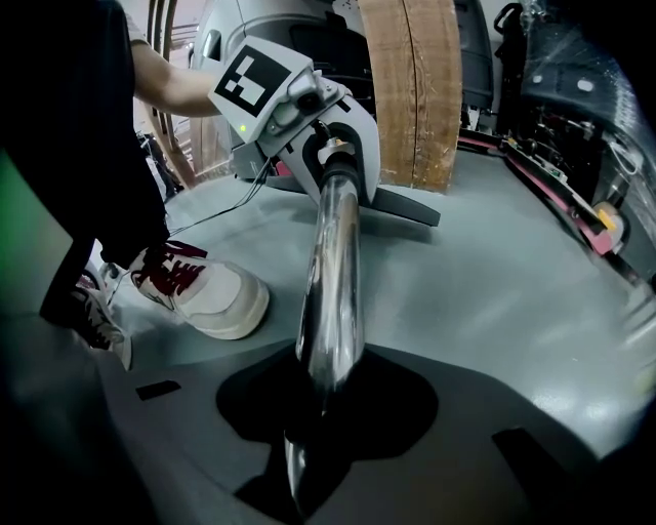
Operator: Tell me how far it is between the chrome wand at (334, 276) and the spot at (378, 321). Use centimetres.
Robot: 9.4 centimetres.
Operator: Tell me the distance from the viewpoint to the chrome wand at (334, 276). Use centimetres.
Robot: 9.0 centimetres.
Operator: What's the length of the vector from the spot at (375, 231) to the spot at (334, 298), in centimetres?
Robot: 18.0 centimetres.
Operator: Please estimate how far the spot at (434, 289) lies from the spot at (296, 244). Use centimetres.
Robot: 20.7 centimetres.
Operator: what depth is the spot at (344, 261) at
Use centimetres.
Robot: 9.6 centimetres.
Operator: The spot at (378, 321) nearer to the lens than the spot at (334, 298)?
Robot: No.
